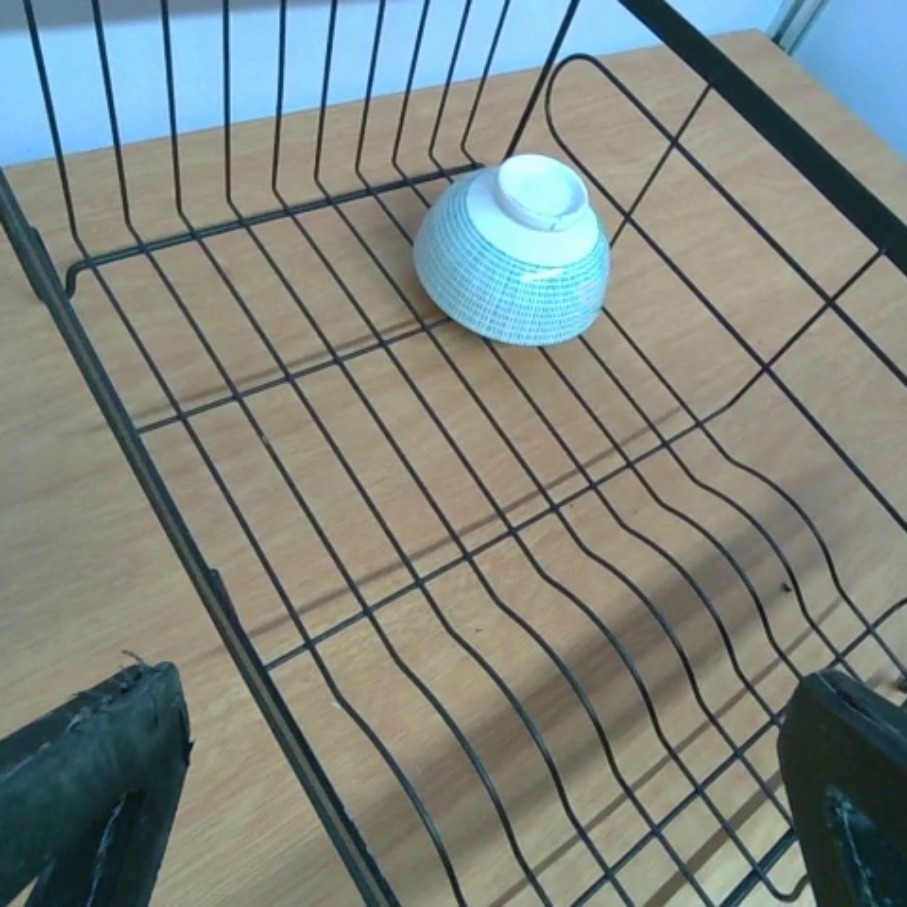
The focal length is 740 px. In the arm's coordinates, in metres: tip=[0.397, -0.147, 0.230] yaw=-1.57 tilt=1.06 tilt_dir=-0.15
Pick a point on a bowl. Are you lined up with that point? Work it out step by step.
Bowl: pixel (511, 250)
Where the gripper would land, going straight down: (325, 856)
Gap right in the image ≈ 0.050 m
Gap up in the image ≈ 0.260 m
Image right, in the arm's axes = (cos(yaw), sin(yaw)) = (cos(-1.57), sin(-1.57)) = (0.001, -1.000)
Image up, in the arm's axes = (-sin(yaw), cos(yaw)) = (1.000, 0.001)
Move = gap right × image right + gap up × image up = 0.050 × (0.001, -1.000) + 0.260 × (1.000, 0.001) = (0.260, -0.050) m
Target = tip + move = (0.397, -0.147) + (0.260, -0.050) = (0.657, -0.197) m
Length of the move = √(0.260² + (-0.050)²) = 0.265 m
Lined up (within 0.02 m)? 0.265 ≥ 0.02, so no
